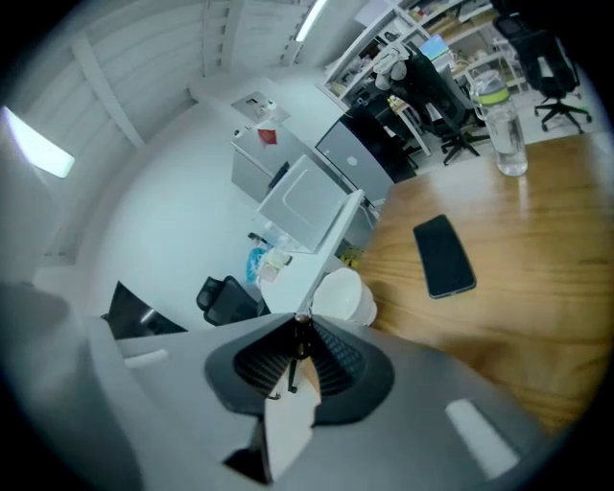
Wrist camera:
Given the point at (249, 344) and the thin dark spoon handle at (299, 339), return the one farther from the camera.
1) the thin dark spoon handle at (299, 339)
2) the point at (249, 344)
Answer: 1
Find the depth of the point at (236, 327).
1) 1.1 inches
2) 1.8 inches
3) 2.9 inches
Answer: 3
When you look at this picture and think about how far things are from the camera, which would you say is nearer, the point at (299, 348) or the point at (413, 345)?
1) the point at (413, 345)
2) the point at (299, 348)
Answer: 1
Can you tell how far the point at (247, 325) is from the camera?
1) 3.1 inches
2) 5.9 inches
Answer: 1
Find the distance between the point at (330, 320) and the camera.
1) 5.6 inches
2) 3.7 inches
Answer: 2
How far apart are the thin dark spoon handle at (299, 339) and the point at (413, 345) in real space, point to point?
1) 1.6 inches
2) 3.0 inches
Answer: 2
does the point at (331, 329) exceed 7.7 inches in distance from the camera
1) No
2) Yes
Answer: 1
